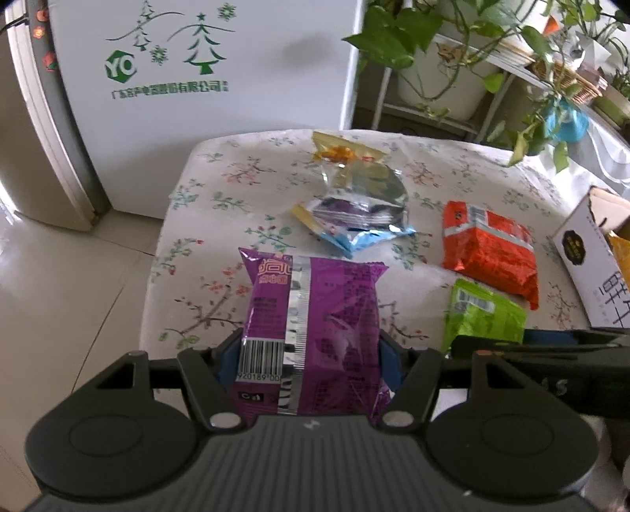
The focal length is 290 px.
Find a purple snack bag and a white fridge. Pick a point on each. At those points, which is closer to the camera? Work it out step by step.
Purple snack bag: pixel (309, 349), depth ≈ 12.2 cm
White fridge: pixel (158, 77), depth ≈ 31.3 cm
Compare the depths: 12.2 < 31.3
Closer to the camera: purple snack bag
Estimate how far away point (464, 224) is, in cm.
23.7
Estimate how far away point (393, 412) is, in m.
0.061
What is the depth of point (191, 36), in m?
0.262
